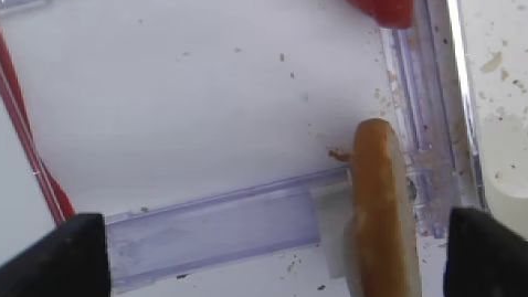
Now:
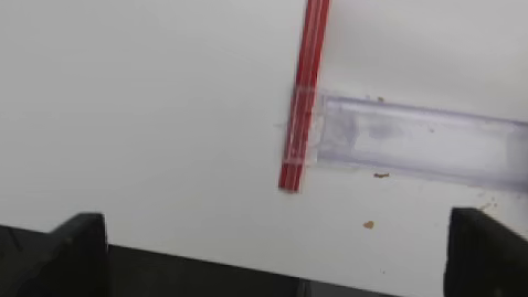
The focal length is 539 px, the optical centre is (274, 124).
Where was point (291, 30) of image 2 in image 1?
[26, 182]
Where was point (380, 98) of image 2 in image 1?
[144, 209]
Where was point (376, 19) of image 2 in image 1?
[97, 143]
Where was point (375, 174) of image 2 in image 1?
[177, 277]
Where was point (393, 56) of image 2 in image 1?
[133, 169]
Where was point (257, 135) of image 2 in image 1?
hidden
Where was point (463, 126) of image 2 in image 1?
[231, 205]
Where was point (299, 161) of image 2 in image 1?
hidden
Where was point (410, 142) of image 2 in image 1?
[191, 238]
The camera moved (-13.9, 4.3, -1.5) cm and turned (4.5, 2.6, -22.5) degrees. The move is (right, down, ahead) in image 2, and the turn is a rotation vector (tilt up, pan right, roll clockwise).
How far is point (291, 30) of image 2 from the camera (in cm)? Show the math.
In image 1: (26, 182)
Lens distortion: small
Without the rotation = (26, 182) rotated by (-4.5, -2.6, 22.5) degrees = (-17, 119)
Parallax in x = -17 − 291 = -308 px
Pixels from centre = -17 − 274 = -291 px
Depth = (focal length × move right − pixels from centre × move ahead) / parallax = (539 × (-13.9) − (-291) × (-1.5)) / (-308) = (-7492.1 − 436.5) / (-308) = -7928.6 / (-308) = 25.7 cm
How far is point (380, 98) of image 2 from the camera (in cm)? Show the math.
In image 1: (144, 209)
Lens distortion: small
Without the rotation = (144, 209) rotated by (-4.5, -2.6, 22.5) degrees = (85, 190)
Parallax in x = 85 − 380 = -295 px
Pixels from centre = 85 − 274 = -189 px
Depth = (focal length × move right − pixels from centre × move ahead) / parallax = (539 × (-13.9) − (-189) × (-1.5)) / (-295) = (-7492.1 − 283.5) / (-295) = -7775.6 / (-295) = 26.4 cm
